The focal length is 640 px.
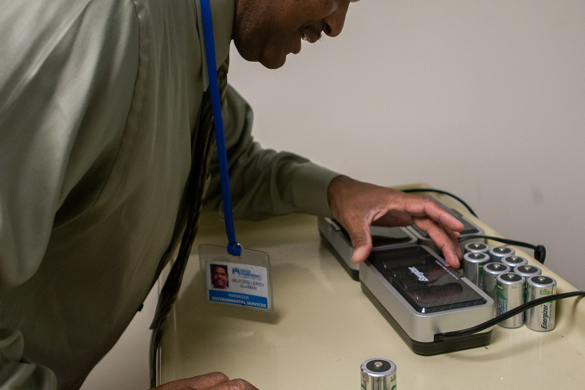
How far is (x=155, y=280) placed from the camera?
0.92 metres

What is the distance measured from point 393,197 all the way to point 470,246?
14 cm

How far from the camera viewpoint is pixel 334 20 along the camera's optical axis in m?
0.87

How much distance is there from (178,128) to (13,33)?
0.91 ft

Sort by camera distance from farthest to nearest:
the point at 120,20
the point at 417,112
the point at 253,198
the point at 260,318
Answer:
the point at 417,112 → the point at 253,198 → the point at 260,318 → the point at 120,20

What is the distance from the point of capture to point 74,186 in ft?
2.17

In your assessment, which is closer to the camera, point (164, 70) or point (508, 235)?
point (164, 70)

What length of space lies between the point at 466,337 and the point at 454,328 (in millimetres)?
21

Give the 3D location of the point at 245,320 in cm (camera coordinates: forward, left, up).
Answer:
(90, 7, -17)

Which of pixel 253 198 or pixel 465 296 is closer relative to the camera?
pixel 465 296

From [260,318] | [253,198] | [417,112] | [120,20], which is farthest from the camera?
[417,112]

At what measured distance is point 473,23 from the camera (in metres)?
1.40

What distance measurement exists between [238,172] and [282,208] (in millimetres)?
110

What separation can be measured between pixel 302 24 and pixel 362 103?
58cm

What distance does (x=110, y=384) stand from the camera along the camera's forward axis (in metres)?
1.57

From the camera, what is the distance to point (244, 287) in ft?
3.00

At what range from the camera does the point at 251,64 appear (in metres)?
1.35

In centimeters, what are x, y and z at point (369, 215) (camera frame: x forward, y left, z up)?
(103, -12, -3)

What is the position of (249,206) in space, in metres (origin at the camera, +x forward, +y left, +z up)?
(1.22, 0.08, -0.02)

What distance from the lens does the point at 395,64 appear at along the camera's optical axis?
140 cm

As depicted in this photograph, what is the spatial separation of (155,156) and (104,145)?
106 millimetres

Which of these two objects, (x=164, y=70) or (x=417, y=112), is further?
(x=417, y=112)

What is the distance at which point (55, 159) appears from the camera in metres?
0.54
